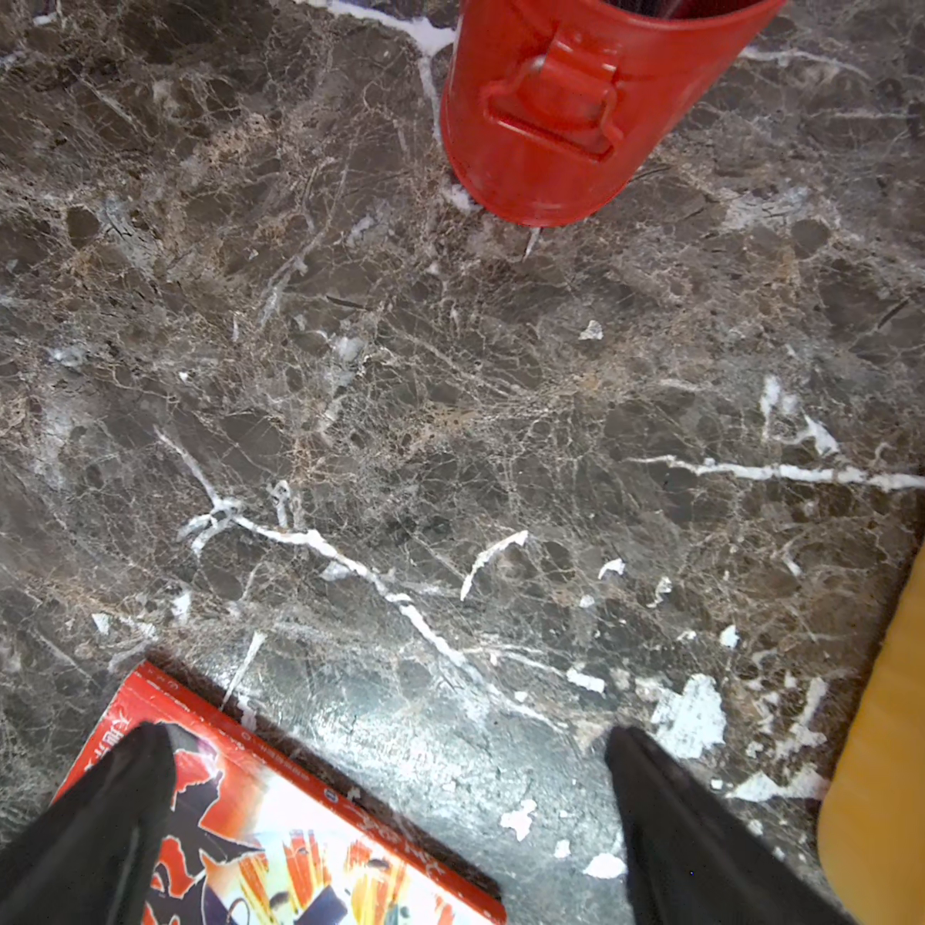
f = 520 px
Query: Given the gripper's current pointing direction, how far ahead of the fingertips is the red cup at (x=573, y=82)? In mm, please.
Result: Close to 102 mm.
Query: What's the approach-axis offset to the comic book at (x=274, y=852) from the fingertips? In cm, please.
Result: 7.0 cm in the pointing direction.
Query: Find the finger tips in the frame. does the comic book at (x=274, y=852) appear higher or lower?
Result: The comic book at (x=274, y=852) is lower in the frame.
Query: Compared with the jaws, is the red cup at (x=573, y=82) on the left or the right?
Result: Hmm, right.
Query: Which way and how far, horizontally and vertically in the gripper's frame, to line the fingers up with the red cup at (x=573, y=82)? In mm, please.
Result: It's 49 mm right and 110 mm up.
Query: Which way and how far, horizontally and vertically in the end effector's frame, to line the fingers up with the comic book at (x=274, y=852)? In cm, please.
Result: It's 5.0 cm left and 16.2 cm down.
